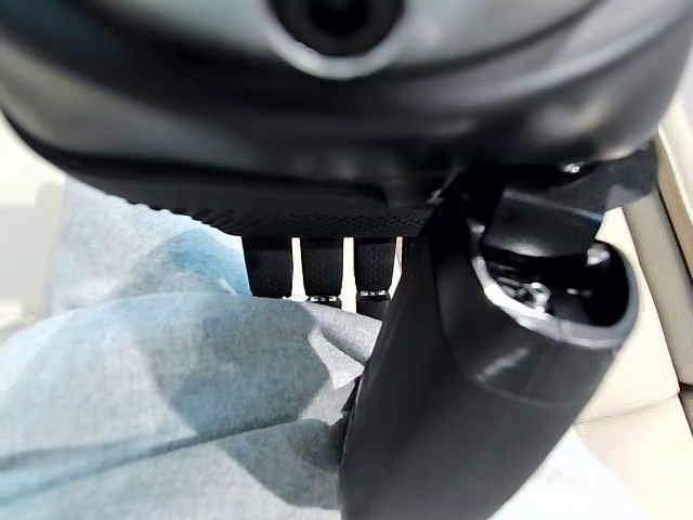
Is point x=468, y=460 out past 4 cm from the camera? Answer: yep
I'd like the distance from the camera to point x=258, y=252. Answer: around 10.6 cm
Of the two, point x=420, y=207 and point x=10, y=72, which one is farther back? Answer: point x=420, y=207
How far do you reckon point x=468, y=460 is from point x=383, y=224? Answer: around 5.6 cm
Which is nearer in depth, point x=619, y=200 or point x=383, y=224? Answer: point x=619, y=200
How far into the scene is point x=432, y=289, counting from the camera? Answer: around 6.4 cm
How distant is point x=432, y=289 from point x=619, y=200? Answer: around 3.8 cm
